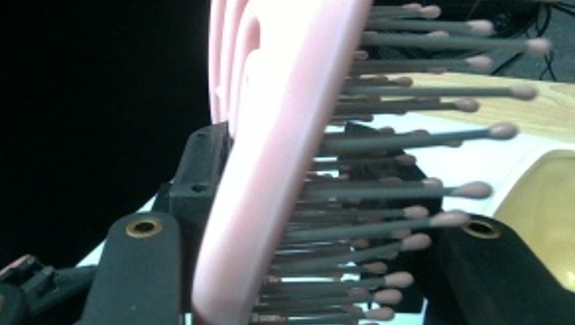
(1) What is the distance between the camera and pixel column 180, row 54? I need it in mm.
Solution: 1103 mm
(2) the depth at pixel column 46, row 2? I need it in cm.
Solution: 86.2 cm
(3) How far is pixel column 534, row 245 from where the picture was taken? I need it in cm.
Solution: 24.9 cm
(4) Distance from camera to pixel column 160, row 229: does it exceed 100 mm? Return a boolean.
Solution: false
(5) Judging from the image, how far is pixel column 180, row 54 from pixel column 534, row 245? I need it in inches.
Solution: 39.7 in
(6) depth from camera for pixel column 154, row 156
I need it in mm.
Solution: 1145 mm
